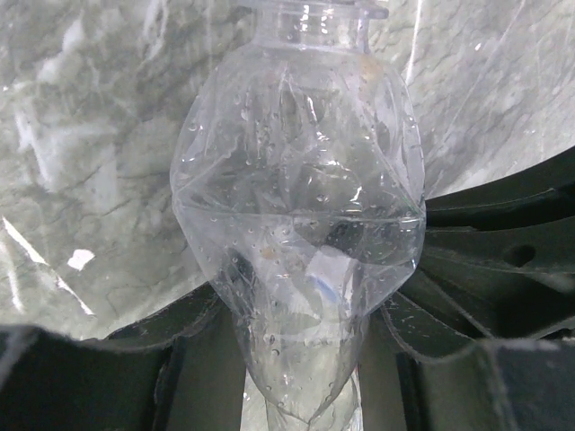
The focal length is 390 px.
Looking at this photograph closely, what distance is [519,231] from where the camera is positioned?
0.119m

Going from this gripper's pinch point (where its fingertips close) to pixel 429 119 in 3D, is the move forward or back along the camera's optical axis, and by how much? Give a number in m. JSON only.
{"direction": "forward", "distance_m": 0.042}

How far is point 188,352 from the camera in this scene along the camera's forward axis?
7.0cm

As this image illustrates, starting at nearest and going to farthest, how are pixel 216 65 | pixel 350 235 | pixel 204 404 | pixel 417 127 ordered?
pixel 204 404 → pixel 350 235 → pixel 216 65 → pixel 417 127

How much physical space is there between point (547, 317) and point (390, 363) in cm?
8.3

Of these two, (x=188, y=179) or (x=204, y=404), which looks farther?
(x=188, y=179)

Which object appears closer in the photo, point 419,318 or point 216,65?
point 419,318

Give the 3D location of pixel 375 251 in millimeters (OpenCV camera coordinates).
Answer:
(25, 10, 110)

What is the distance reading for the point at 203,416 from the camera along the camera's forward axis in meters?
0.080

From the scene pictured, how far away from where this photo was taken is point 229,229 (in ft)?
0.343

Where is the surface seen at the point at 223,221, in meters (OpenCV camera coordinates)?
(-0.017, 0.002, 0.105)

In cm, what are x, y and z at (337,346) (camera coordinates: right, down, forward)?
(1.4, 3.7, 10.7)

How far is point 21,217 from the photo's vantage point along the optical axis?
11.8 cm

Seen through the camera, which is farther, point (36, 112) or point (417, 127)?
point (417, 127)

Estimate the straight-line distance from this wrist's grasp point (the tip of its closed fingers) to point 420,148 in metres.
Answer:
0.093

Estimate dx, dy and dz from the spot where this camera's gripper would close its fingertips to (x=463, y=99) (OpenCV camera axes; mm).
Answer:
(86, -81, 51)

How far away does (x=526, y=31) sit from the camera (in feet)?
0.684

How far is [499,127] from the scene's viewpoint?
227 millimetres

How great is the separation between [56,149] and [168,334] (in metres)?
0.071

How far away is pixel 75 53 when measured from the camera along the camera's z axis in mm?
110

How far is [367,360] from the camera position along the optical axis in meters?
0.097

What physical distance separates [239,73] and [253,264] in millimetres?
57

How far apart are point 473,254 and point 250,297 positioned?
75 millimetres

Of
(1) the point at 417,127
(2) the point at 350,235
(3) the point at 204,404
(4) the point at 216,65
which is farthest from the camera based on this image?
(1) the point at 417,127

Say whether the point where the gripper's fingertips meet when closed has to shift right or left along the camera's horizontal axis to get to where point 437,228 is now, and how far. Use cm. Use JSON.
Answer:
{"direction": "right", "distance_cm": 5.1}

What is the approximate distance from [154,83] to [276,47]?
0.039 metres

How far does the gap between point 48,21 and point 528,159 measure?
0.281 m
